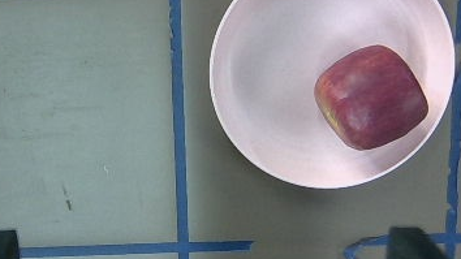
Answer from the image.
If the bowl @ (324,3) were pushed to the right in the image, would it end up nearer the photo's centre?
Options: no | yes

no

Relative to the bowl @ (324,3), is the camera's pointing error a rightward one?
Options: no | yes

no

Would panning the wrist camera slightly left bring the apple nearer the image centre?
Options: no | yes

no

